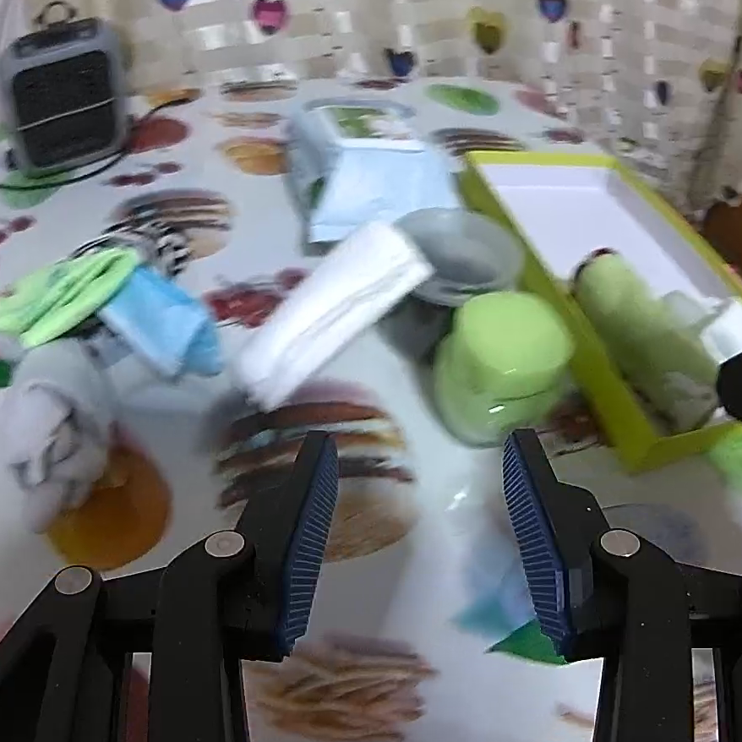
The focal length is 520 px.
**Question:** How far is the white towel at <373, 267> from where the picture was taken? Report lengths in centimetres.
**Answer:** Approx. 22.7 centimetres.

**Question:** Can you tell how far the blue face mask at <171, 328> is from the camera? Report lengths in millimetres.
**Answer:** Approx. 211 millimetres.

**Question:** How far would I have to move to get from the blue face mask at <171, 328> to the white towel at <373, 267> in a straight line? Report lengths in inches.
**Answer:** Approx. 3.7 inches.

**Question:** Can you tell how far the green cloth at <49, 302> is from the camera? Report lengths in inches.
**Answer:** Approx. 8.3 inches.

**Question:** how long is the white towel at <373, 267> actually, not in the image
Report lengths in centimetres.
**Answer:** Approx. 10.4 centimetres.

